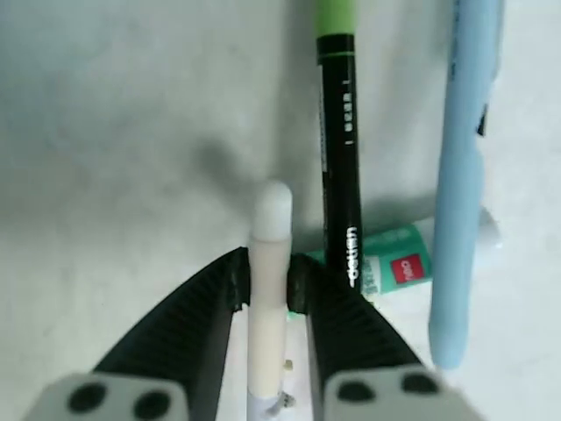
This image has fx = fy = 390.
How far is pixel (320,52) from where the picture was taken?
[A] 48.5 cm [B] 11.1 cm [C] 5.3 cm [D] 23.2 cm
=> [B]
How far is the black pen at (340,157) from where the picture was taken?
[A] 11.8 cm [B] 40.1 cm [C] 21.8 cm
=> [A]
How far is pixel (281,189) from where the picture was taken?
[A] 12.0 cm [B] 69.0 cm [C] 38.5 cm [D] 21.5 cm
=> [A]
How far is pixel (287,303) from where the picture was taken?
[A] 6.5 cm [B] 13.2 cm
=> [B]
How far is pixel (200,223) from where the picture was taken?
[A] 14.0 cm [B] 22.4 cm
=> [A]
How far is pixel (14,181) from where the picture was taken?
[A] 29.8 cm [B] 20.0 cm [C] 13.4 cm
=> [C]
